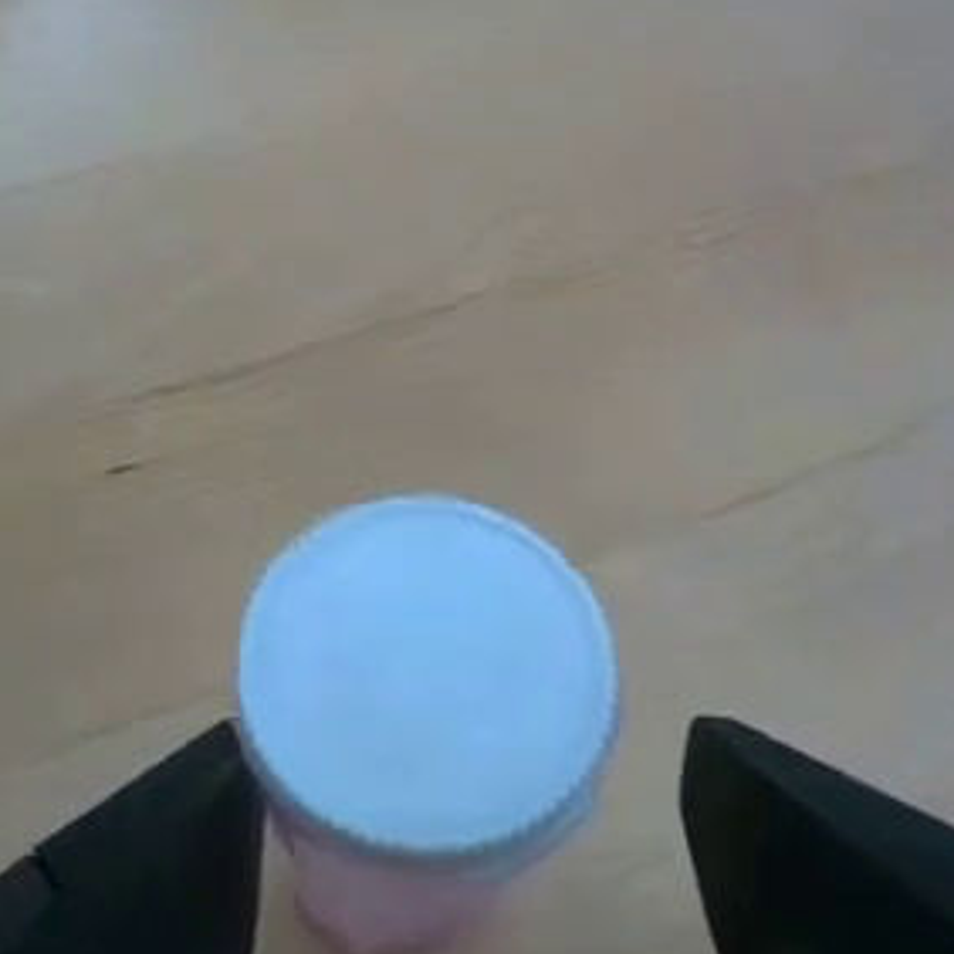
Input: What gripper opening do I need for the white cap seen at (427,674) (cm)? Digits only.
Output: 2.5
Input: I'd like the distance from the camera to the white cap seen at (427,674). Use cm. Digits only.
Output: 7.4
